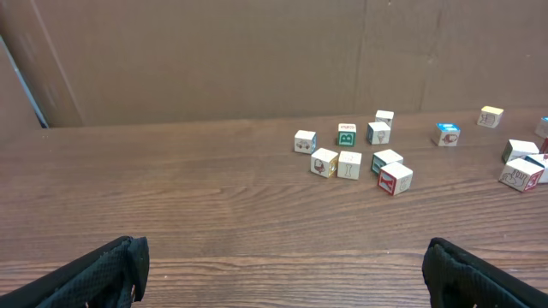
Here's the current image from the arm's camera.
**Question:** Does the pale wooden cube near column 396, row 174 surpass 2.2 cm in width? Yes or no?
**Answer:** yes

**Question:** What distance separates the white cube near column 522, row 172 from the hammer-print cube near column 387, row 156? [centimetres]
**Answer:** 16.4 cm

**Question:** What's the range from the camera to the pale wooden cube near column 396, row 174? [centimetres]
**Answer:** 36.0 cm

